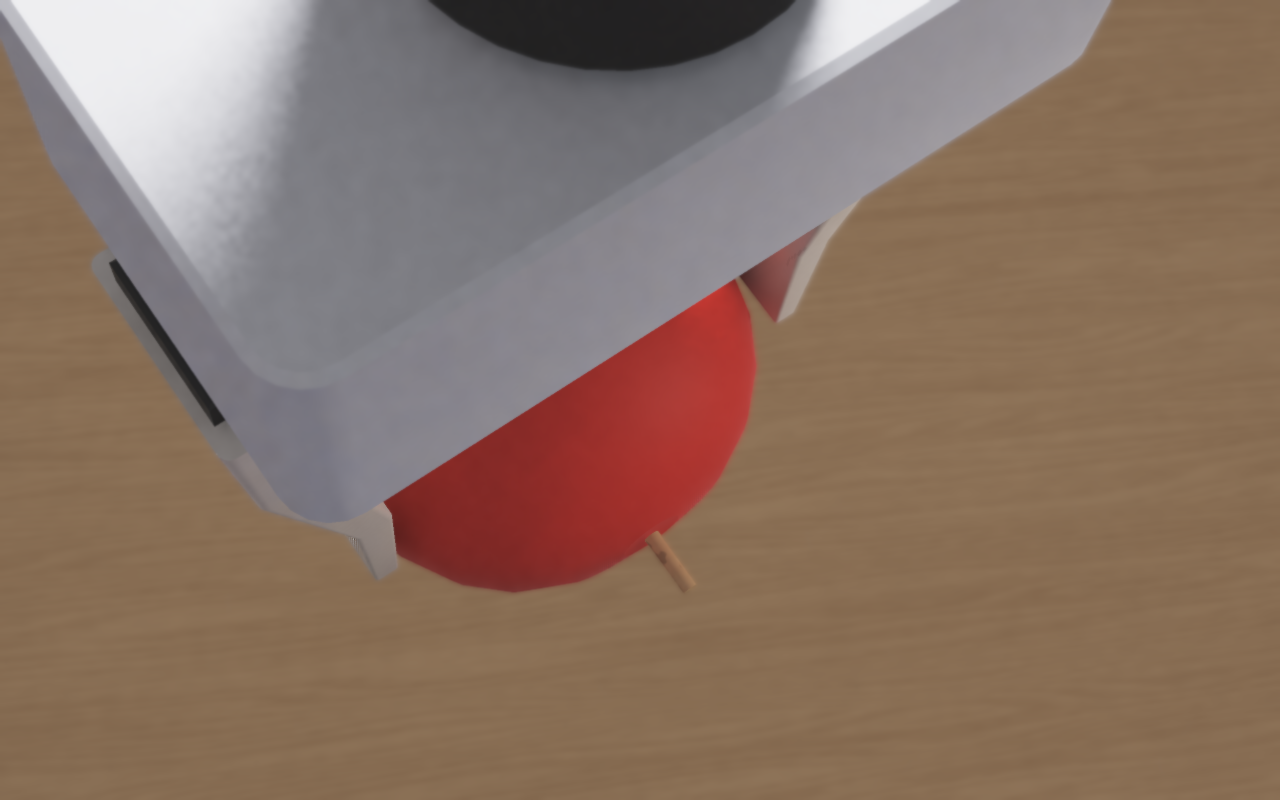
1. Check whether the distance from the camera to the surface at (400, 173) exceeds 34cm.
No
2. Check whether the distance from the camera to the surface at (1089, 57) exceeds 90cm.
Yes
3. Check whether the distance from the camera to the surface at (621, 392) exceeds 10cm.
Yes
